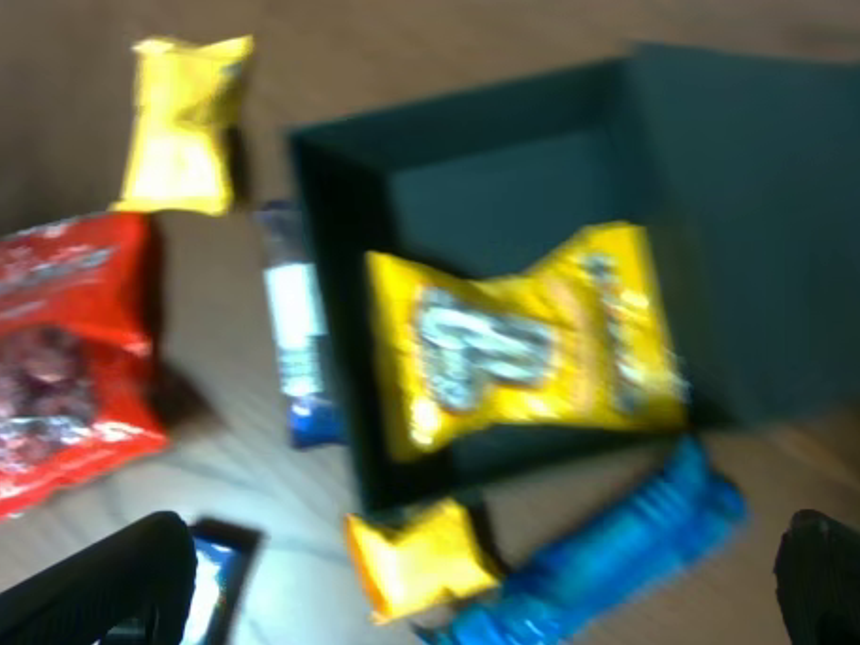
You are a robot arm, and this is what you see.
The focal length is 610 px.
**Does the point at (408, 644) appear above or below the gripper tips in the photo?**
below

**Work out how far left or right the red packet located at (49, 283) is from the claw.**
left by 24.3 centimeters

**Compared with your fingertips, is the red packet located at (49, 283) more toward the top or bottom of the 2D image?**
top

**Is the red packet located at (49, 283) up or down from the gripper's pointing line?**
down

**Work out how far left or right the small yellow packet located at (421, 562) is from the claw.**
left by 3.0 centimeters

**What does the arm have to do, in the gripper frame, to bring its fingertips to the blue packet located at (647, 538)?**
right by 8.3 centimeters, then down by 14.3 centimeters, then forward by 16.1 centimeters

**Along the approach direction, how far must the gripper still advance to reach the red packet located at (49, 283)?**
about 25.0 centimeters

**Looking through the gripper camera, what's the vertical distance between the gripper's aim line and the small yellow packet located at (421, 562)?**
down by 16.3 centimeters

